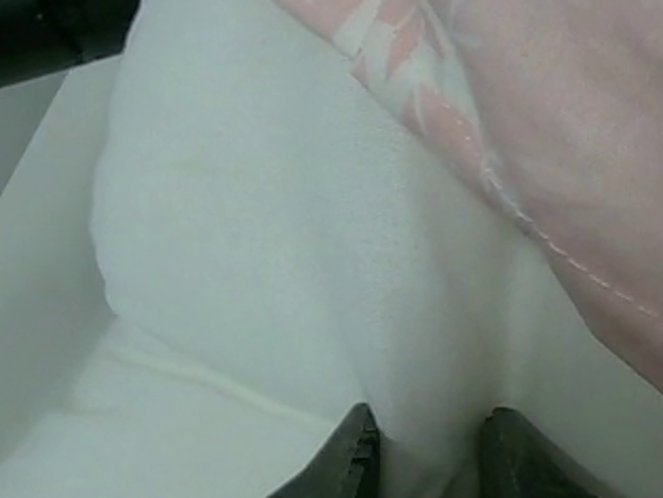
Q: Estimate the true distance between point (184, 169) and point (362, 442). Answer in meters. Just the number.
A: 0.077
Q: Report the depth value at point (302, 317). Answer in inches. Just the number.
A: 6.1
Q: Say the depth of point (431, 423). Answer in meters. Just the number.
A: 0.138
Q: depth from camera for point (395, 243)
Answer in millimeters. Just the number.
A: 140
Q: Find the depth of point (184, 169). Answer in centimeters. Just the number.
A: 17.7
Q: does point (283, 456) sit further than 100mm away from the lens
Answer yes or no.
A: Yes.
